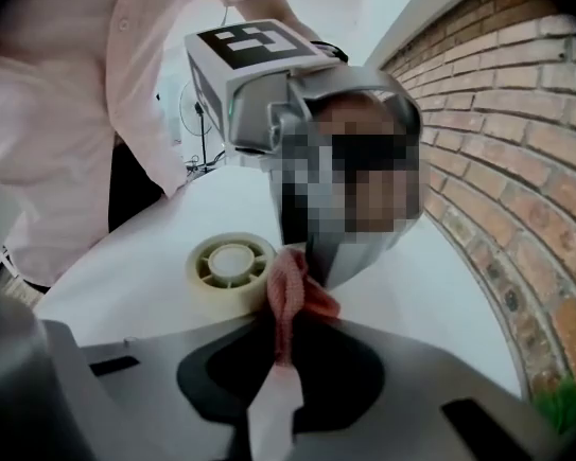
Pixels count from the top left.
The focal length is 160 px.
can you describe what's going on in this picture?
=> a gripper with dark fingertips is reaching over a white table, and a second handheld device with a black-and-white marker on it is facing it, with a small pink cloth between them. someone in a light pink shirt stands on the left, and there's a brick wall on the right.
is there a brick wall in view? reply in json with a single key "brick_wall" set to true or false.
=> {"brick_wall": true}
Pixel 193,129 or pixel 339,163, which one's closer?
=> Pixel 339,163
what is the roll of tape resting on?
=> the roll of tape is resting on the white table.
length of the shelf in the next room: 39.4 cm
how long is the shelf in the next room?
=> the shelf in the next room is 39.4 cm long.
